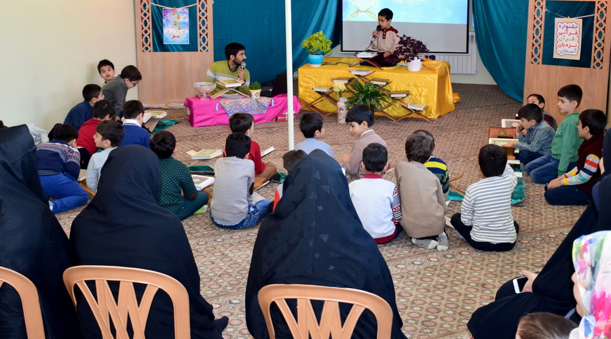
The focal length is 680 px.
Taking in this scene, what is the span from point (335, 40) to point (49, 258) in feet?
27.5

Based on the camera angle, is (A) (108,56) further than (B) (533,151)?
Yes

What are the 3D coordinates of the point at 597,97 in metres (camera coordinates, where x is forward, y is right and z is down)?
(7.34, 3.13, -0.77)

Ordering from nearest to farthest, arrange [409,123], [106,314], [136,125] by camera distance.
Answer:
[106,314]
[136,125]
[409,123]

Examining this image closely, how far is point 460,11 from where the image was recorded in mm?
9750

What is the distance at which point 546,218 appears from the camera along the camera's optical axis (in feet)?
16.1

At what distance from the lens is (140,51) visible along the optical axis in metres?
9.00

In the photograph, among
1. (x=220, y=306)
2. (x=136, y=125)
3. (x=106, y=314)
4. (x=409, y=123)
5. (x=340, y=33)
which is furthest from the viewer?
(x=340, y=33)

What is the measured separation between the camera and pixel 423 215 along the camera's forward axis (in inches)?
171

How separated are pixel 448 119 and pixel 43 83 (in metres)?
4.51

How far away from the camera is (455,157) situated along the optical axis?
645cm

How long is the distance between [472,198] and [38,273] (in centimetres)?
261

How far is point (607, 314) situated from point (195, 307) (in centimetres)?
155

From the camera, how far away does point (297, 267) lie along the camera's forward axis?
7.79 feet

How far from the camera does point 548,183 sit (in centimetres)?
543

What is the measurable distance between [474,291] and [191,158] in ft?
11.3

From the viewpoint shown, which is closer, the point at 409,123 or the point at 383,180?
the point at 383,180

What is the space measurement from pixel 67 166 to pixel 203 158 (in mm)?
1322

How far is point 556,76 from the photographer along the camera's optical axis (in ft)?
24.9

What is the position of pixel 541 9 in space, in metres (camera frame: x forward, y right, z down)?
(7.65, 2.64, -1.79)

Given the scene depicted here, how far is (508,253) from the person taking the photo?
4317mm

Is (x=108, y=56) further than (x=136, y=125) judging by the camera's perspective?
Yes

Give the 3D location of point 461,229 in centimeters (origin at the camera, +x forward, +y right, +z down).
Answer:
(441, 101, 39)
